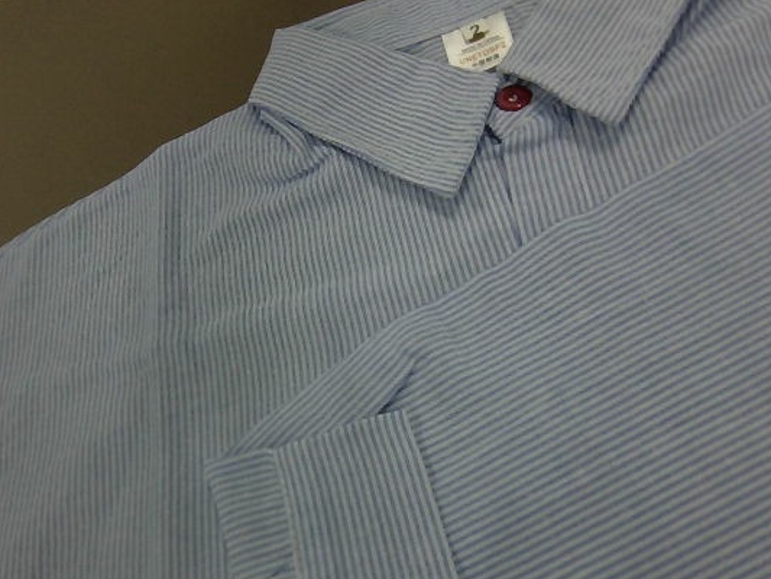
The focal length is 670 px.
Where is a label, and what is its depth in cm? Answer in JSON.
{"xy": [476, 47], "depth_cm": 26.3}
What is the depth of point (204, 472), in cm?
21.3
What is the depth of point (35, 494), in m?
0.23
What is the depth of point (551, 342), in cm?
20.2
